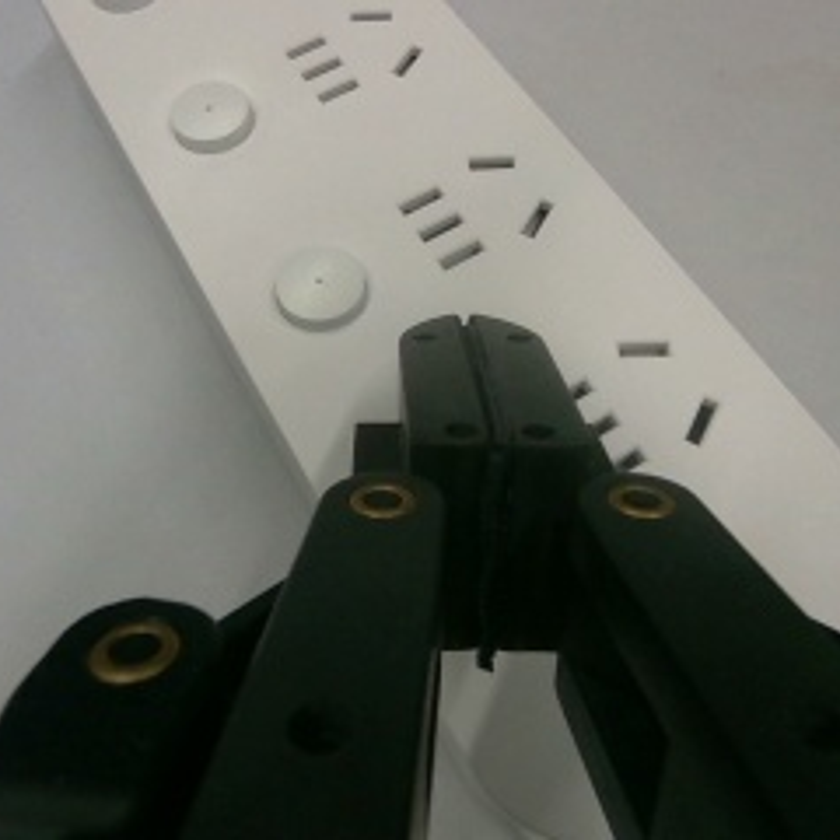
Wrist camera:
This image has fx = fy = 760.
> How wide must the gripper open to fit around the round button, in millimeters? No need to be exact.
The breadth of the round button is about 14 millimetres.
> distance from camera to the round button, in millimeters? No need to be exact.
Along the camera's viewing axis, the round button is 119 millimetres out.
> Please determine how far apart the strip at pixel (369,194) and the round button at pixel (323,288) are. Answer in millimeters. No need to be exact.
Going straight from the strip to the round button covers 20 millimetres.
